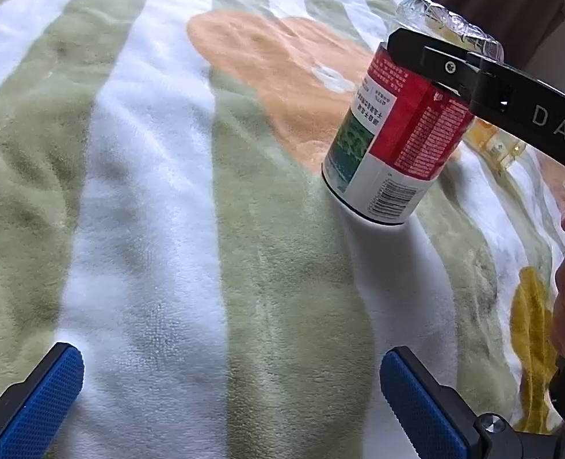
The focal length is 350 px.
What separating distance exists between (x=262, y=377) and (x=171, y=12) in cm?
29.6

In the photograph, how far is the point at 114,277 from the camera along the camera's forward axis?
129 millimetres

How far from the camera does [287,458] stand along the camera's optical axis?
0.12 m

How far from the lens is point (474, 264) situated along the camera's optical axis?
0.23 m

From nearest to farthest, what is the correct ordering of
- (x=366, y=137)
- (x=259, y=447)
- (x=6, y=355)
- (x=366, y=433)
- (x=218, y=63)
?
(x=6, y=355)
(x=259, y=447)
(x=366, y=433)
(x=366, y=137)
(x=218, y=63)

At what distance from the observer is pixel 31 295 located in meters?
0.11

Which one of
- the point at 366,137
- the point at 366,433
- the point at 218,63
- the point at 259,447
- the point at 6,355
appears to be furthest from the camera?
the point at 218,63

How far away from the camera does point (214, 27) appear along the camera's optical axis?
0.27 m

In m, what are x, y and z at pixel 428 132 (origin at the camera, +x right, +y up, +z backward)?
(0.070, 0.046, -0.154)

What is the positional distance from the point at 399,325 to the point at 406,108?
107 mm

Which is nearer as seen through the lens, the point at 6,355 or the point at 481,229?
the point at 6,355

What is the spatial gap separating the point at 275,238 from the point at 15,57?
21.1cm

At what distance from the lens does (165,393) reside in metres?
0.11

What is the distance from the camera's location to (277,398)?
0.429ft

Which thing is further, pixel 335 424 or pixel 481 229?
pixel 481 229

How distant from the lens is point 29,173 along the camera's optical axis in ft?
0.44

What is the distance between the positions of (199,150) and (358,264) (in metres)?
0.10

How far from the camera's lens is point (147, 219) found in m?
0.15

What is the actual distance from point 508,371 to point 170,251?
23.7 cm

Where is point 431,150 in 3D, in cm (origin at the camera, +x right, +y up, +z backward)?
(7.4, 3.9, -16.1)

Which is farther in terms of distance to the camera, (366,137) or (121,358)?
(366,137)

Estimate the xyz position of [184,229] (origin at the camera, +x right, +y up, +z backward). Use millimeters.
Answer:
(-43, 0, -153)

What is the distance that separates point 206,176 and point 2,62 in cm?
16.6
